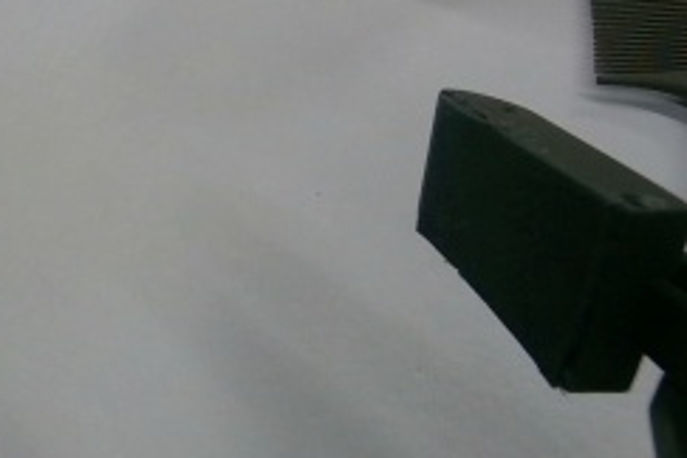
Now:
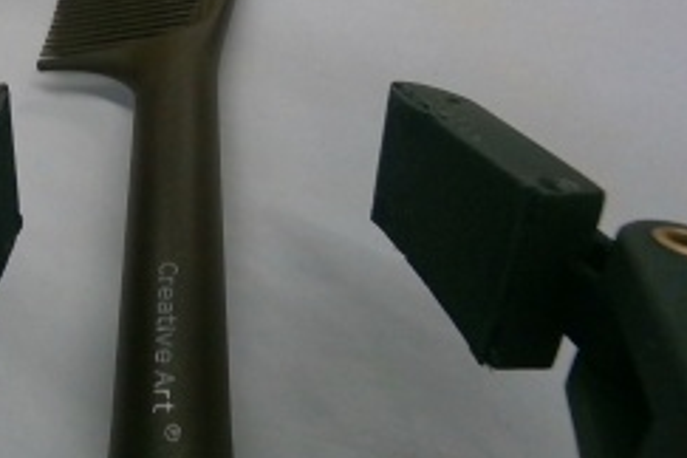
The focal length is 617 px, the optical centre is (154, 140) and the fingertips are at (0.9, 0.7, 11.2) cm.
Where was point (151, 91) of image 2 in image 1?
out of view
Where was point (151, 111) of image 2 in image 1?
out of view
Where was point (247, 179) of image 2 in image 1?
out of view
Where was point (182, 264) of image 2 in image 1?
out of view
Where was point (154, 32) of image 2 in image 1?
out of view
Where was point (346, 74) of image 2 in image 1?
out of view
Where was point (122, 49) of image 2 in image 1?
out of view
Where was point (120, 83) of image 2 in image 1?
[680, 102]
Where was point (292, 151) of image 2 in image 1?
out of view
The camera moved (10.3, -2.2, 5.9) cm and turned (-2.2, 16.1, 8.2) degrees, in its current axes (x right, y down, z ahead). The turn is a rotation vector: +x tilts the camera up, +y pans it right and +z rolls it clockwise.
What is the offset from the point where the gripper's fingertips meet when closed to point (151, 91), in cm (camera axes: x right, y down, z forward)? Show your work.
In image 1: out of view, so can't triangulate
Estimated depth ≈ 14.0 cm
Right of the camera = (x − centre x) × depth / focal length = (151 − 154) × 14.0 / 617 = -0.1 cm
Down from the camera = (y − centre y) × depth / focal length = (91 − 140) × 14.0 / 617 = -1.1 cm
From the fingertips = (right, down, depth) − fingertips = (-0.1, -1.1, 14.0) − (0.9, 0.7, 11.2) = (-1.0, -1.8, 2.8) cm
Between the fingers? no
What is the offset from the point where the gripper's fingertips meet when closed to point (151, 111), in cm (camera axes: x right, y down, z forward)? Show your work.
In image 1: out of view, so can't triangulate
Estimated depth ≈ 13.6 cm
Right of the camera = (x − centre x) × depth / focal length = (151 − 154) × 13.6 / 617 = -0.1 cm
Down from the camera = (y − centre y) × depth / focal length = (111 − 140) × 13.6 / 617 = -0.6 cm
From the fingertips = (right, down, depth) − fingertips = (-0.1, -0.6, 13.6) − (0.9, 0.7, 11.2) = (-1.0, -1.3, 2.4) cm
Between the fingers? no
